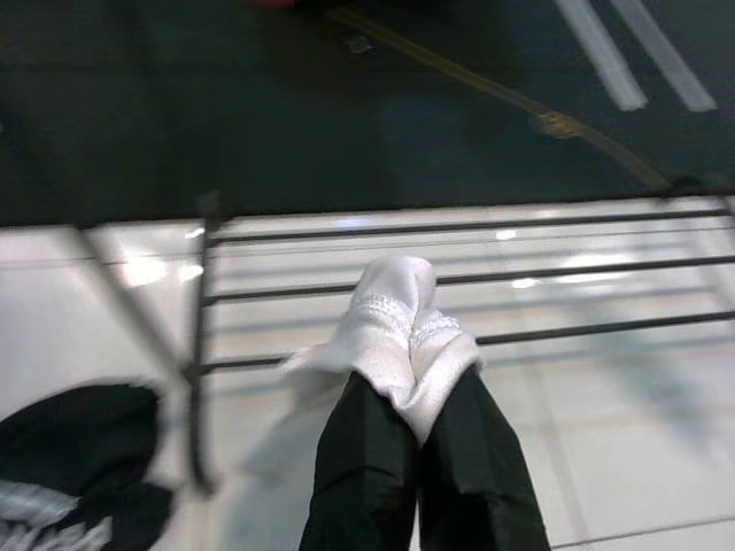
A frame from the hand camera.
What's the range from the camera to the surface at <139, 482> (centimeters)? Around 63 cm
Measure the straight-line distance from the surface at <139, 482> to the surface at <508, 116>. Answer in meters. Around 1.05 m
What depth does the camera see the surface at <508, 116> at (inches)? Around 44 in
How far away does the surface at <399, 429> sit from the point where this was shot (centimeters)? Around 7 cm
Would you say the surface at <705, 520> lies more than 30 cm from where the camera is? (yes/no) Yes
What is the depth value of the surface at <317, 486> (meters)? Around 0.07 m
